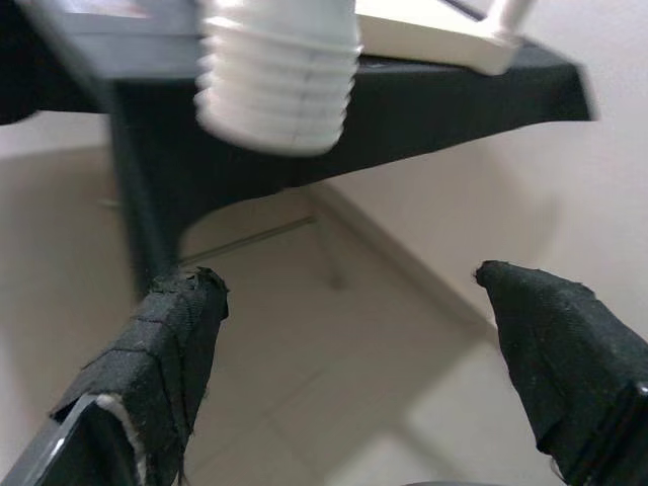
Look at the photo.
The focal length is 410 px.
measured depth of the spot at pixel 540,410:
7.7 centimeters
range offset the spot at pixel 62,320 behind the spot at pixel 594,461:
76.3 centimeters
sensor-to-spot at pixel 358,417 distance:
88.1 centimeters
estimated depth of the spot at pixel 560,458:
7.1 centimeters
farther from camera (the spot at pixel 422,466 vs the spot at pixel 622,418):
the spot at pixel 422,466
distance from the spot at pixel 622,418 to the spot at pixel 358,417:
89.3 centimeters
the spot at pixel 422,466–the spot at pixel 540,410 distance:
90.4 centimeters
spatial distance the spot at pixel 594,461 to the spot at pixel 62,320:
96.7 centimeters
